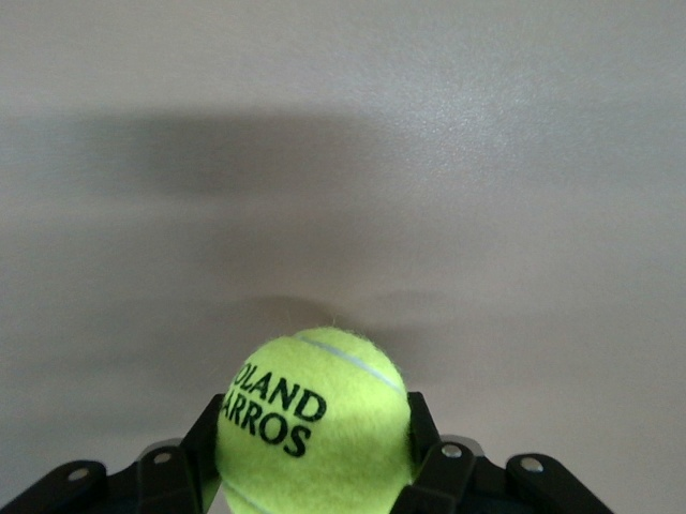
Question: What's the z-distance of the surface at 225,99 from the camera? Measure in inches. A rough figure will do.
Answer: about 6 in

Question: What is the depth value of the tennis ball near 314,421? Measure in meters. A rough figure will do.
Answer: about 0.11 m

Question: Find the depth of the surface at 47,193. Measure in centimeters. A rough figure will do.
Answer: about 16 cm

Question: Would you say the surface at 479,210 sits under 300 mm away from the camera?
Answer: yes

